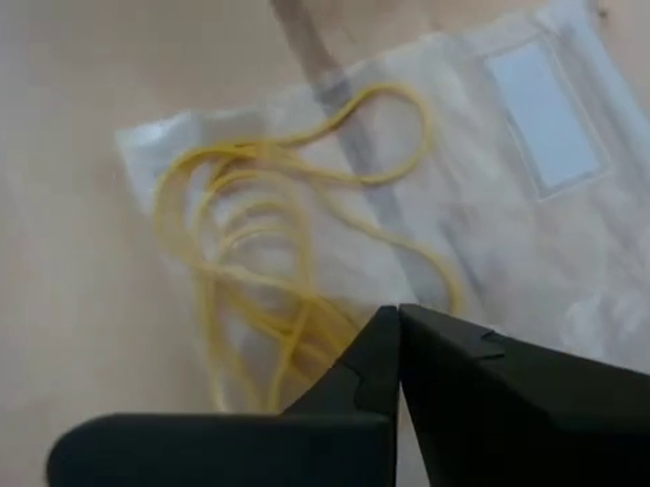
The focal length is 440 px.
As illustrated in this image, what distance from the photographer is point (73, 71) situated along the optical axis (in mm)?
134

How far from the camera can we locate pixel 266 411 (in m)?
0.12

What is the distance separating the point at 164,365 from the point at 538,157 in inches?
4.94

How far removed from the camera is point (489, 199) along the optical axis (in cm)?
13.0

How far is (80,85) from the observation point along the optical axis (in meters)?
0.13

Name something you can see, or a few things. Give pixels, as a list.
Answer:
- yellow rubber bands (259, 257)

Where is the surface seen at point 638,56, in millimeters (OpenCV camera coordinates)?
(106, -64, 141)

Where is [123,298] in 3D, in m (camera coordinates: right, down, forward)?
(-0.054, 0.015, 0.123)

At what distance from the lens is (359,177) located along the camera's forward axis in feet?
0.43

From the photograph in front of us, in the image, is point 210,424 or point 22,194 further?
point 22,194

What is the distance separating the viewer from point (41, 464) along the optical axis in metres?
0.12

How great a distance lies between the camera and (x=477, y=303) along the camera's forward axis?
4.89 inches

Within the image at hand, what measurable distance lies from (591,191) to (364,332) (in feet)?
0.31

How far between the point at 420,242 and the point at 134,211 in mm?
82

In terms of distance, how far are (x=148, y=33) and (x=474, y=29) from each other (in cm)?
10.3

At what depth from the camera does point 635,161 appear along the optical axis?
0.439ft

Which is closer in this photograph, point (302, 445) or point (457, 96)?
point (302, 445)
